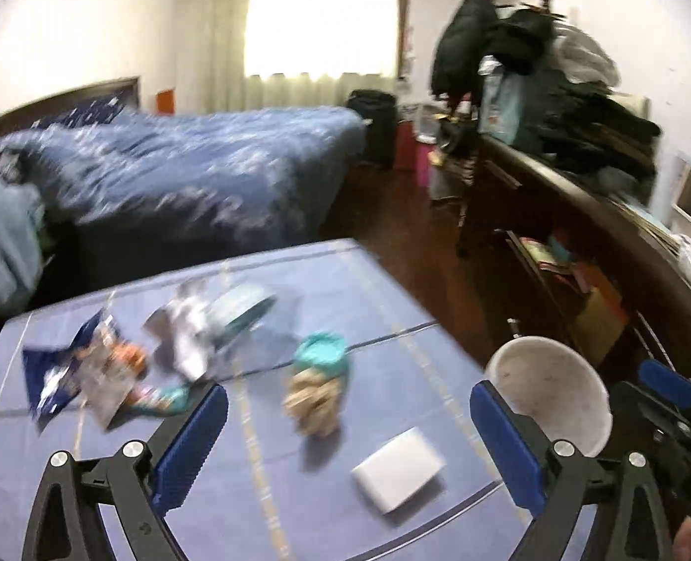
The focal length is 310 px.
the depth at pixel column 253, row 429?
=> 20 cm.
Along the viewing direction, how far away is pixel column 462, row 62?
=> 110 cm.
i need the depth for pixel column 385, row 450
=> 17 cm.
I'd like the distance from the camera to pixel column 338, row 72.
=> 247 cm.
